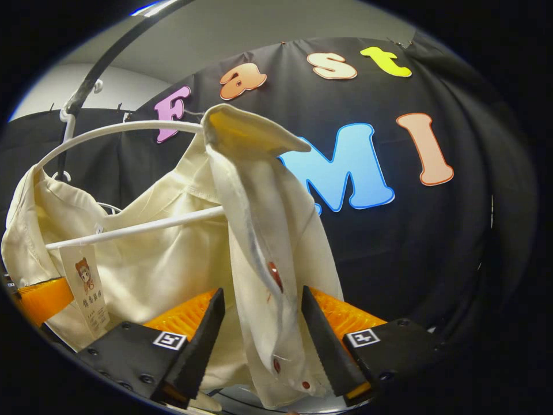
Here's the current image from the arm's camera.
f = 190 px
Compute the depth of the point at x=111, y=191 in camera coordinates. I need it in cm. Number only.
77.0
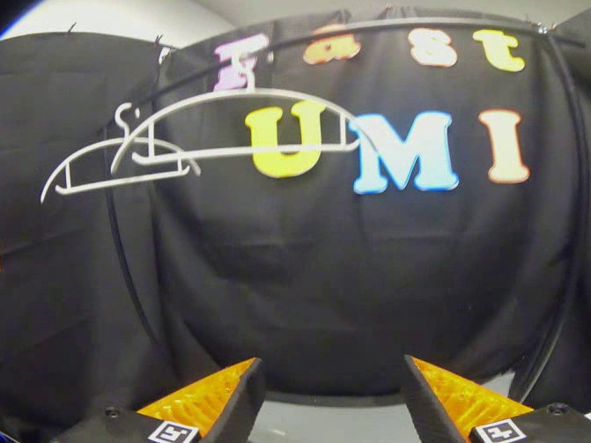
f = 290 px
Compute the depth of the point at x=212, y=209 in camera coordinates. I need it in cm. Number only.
113.9
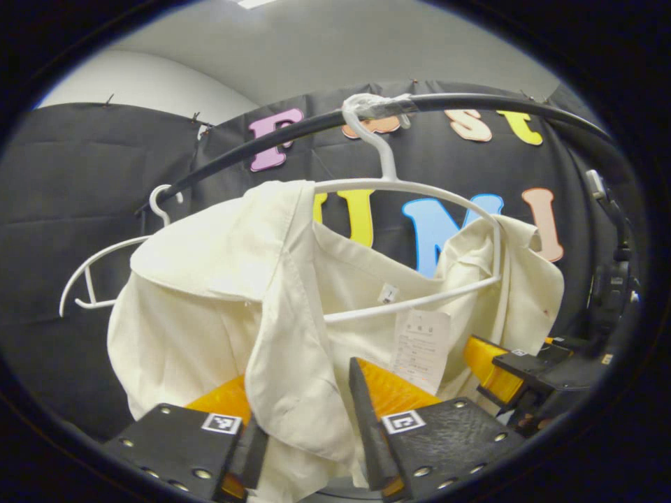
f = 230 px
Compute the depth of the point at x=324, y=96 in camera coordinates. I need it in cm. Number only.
82.8
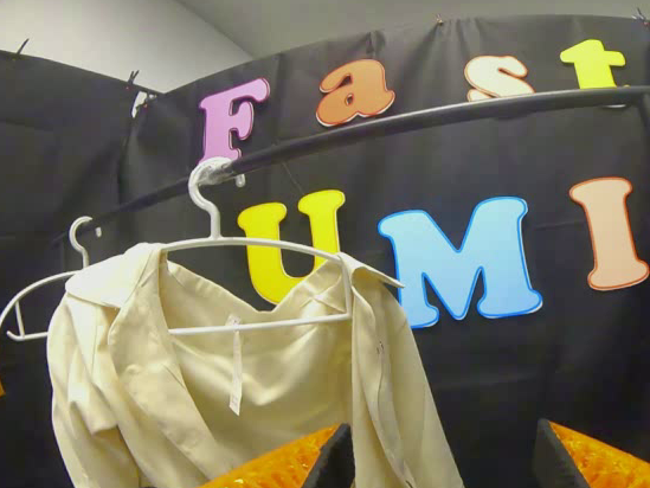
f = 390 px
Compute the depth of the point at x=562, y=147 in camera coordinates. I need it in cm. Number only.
75.6
